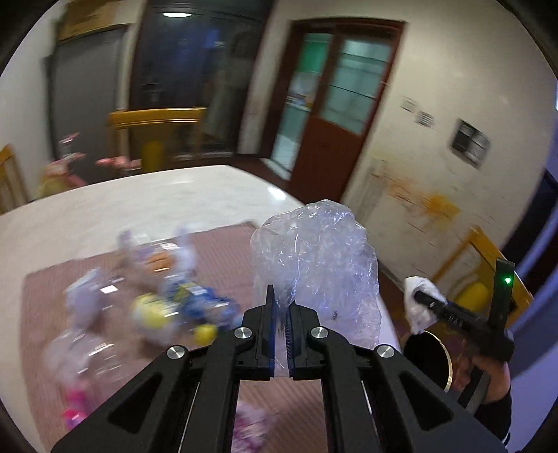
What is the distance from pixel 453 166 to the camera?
3.341 feet

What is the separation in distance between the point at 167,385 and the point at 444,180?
5.362ft

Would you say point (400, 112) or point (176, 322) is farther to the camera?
point (400, 112)

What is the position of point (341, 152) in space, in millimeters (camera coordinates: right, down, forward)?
(575, -747, 1776)

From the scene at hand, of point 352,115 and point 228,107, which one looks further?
point 228,107

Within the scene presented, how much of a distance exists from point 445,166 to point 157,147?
1.664 metres

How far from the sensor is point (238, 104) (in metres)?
2.338

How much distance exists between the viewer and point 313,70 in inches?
82.62

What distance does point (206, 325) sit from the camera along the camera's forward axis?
27.2 cm

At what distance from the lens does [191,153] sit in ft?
2.708

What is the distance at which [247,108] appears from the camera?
7.761 feet

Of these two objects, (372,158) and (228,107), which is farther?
(228,107)

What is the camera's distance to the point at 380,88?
4.152 ft

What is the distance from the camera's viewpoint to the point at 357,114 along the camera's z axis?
67.26 inches

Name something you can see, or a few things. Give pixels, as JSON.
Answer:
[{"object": "clear plastic bag", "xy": [314, 265]}]

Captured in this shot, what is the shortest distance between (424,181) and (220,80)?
252.4 centimetres

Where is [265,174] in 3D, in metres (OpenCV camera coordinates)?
(-0.158, -0.744, 2.568)

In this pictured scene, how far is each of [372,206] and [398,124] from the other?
718mm
